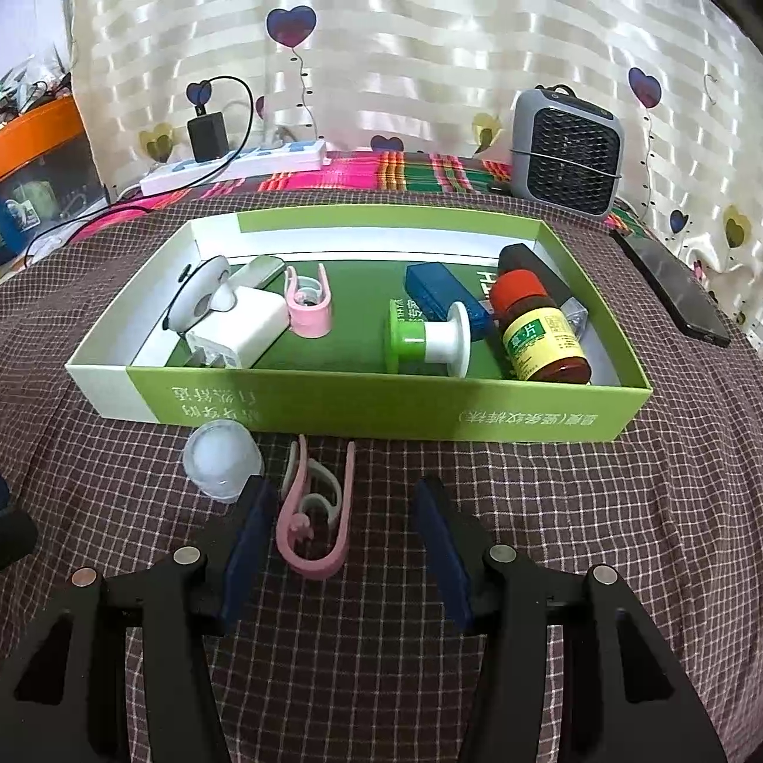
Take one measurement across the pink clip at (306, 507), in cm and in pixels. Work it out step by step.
Physical size ≈ 2.2 cm
Edge pixels: (282, 505), (349, 511)
Size in pixels = √((349 - 282)² + (511 - 505)²) = 67 px
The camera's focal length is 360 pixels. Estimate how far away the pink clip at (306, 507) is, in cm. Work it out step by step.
Depth = focal length · physical size / size in pixels = 360 · 2.2 / 67 = 11.8 cm
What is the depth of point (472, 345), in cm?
16.4
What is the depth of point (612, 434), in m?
0.121
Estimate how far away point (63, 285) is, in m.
0.252
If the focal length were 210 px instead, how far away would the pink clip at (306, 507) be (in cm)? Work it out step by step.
Depth = focal length · physical size / size in pixels = 210 · 2.2 / 67 = 6.9 cm
